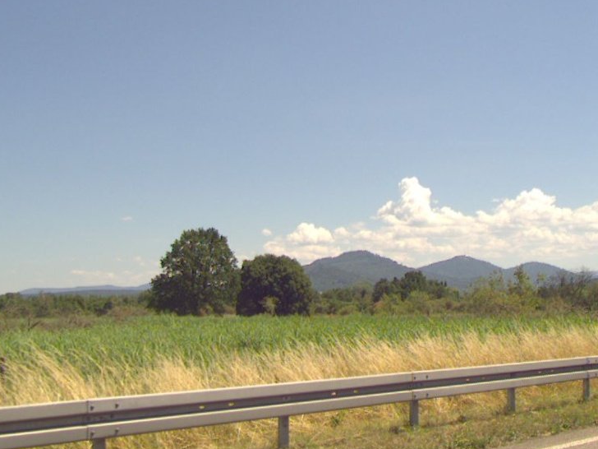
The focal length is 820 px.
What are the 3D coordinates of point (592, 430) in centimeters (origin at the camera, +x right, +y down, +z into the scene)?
(339, 228, 936)

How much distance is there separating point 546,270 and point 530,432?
212ft

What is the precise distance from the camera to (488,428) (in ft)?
29.8

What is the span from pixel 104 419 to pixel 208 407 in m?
1.01

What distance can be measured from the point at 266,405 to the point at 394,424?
2.09 meters

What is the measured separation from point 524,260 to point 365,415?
6365 centimetres

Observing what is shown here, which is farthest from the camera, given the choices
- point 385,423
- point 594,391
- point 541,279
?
point 541,279

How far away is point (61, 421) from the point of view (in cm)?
603

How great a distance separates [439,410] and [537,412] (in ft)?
4.05

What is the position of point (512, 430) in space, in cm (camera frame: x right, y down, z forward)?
(238, 221, 904)

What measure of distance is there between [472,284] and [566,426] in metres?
56.5

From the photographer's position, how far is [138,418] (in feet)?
21.0

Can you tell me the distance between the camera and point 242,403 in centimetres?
719

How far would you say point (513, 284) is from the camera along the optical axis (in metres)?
72.0

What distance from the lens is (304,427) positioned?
9.83 meters

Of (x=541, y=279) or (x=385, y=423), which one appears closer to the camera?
(x=385, y=423)

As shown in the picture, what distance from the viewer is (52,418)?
235 inches

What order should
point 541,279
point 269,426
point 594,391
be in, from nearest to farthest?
1. point 269,426
2. point 594,391
3. point 541,279

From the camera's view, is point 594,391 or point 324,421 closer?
point 324,421

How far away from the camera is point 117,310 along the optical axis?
63.8 meters

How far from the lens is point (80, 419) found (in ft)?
19.9

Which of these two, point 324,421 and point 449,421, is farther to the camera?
point 324,421

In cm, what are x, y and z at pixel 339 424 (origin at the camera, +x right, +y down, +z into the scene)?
(44, 208, 868)
